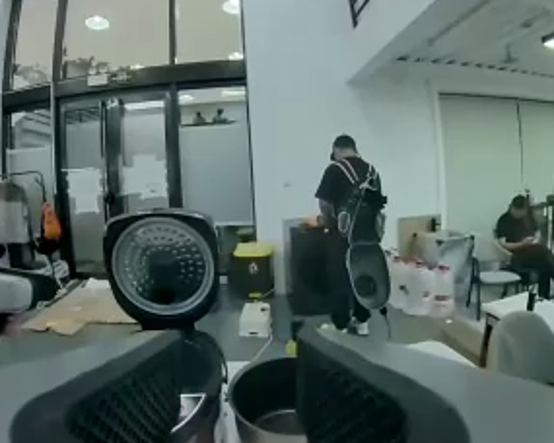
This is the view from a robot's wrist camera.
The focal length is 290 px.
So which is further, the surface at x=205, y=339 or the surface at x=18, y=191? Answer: the surface at x=18, y=191
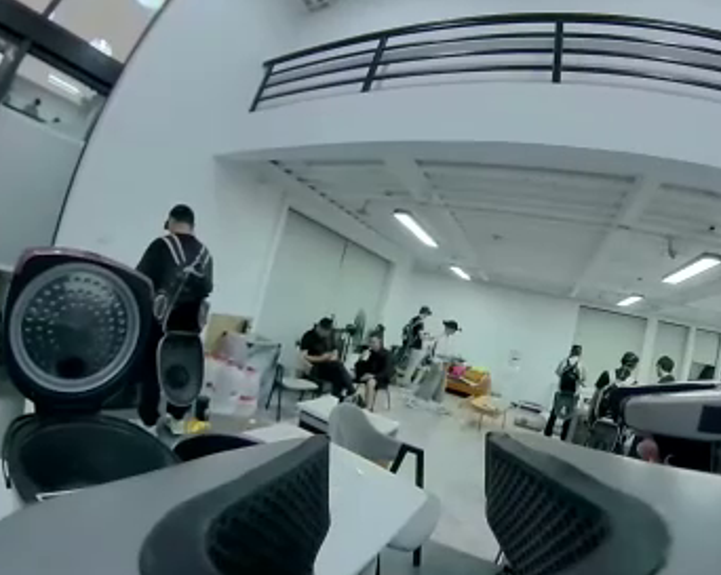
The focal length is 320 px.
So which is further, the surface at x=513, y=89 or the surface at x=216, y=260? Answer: the surface at x=216, y=260
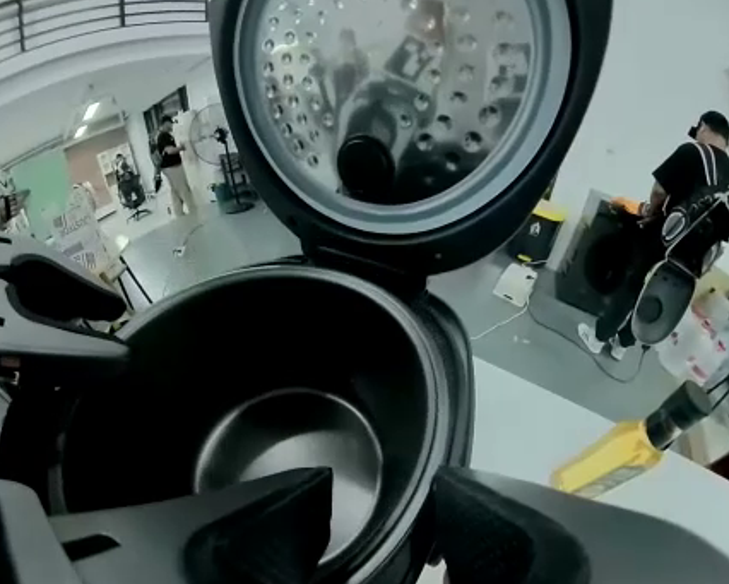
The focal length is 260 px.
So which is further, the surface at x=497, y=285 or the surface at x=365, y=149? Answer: the surface at x=497, y=285
